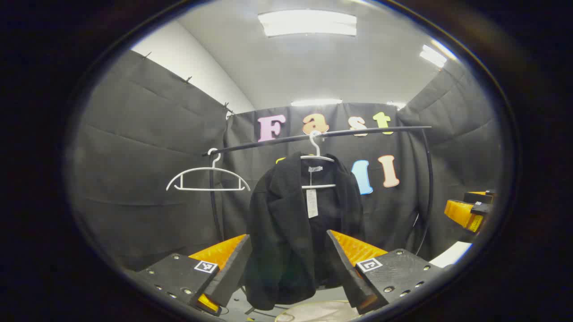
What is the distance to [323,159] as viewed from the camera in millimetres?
463

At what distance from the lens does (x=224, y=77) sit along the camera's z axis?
6.254 feet

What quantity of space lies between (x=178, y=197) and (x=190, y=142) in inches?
18.96

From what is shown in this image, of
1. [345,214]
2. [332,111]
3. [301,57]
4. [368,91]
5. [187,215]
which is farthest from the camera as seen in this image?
[368,91]

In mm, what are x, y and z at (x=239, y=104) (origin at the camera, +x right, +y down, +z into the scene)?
(-865, -1213, 2330)

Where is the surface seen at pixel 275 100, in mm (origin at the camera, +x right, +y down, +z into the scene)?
(-233, -1504, 2806)

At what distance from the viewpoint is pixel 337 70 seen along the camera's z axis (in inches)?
72.01

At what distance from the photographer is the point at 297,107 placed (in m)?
1.38

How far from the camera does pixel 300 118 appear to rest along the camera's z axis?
4.339ft

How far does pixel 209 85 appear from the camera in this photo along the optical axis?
5.062 ft

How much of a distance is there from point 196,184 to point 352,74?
9.127ft

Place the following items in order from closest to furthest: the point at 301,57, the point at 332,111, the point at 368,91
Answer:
the point at 332,111 → the point at 301,57 → the point at 368,91

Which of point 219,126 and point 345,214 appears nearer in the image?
point 345,214

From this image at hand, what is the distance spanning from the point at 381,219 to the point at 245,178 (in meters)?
1.14

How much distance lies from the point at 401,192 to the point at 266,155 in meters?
1.16

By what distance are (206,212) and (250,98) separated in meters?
2.72

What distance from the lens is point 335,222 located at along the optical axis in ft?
1.33

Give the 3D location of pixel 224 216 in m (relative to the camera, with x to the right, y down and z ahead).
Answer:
(-0.513, 0.509, 1.041)

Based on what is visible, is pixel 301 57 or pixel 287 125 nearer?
pixel 287 125

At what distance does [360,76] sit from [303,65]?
1.00 metres

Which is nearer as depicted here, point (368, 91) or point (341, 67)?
point (341, 67)

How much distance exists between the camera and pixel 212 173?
0.57 metres

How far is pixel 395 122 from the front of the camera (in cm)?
94.3
